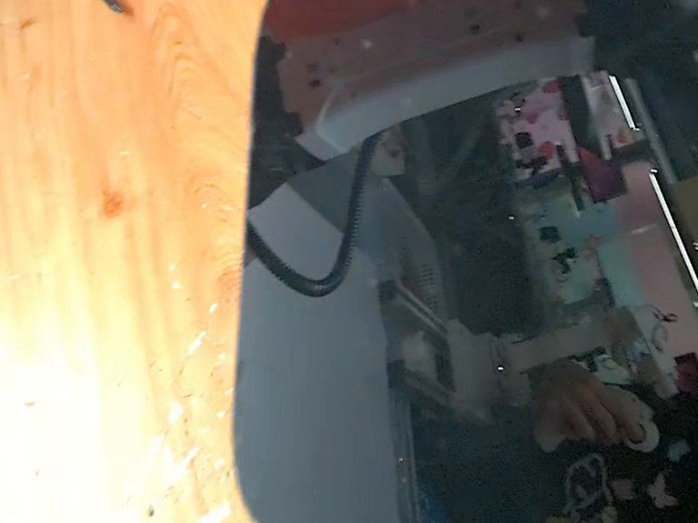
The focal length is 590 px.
Compute the depth of point (178, 218) in camera coordinates. [centimeters]
Answer:
36.2 centimetres
What is the distance between the camera and point (7, 357) (centimeters)?
Answer:
33.9 centimetres
Find the distance between point (150, 45) and point (7, 357). [centimeters]
Answer:
18.5 centimetres
